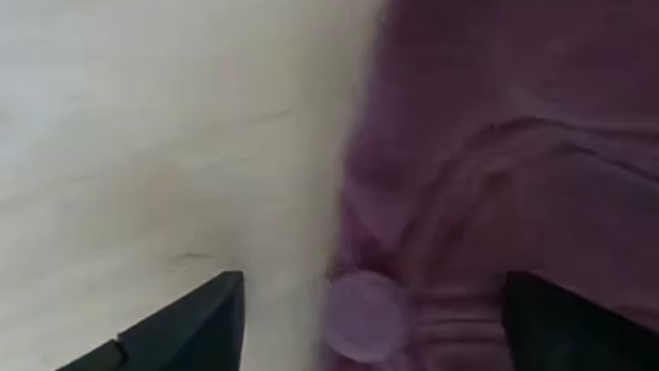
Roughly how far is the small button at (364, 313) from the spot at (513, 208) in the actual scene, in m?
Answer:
0.033 metres
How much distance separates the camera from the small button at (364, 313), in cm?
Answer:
10.2 centimetres
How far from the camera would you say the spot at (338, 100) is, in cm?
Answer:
10.4 centimetres
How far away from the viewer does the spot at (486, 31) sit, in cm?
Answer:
9.3 centimetres
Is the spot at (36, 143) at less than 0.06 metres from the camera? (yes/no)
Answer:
no
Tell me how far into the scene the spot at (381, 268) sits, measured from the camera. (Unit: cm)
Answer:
10.1 centimetres
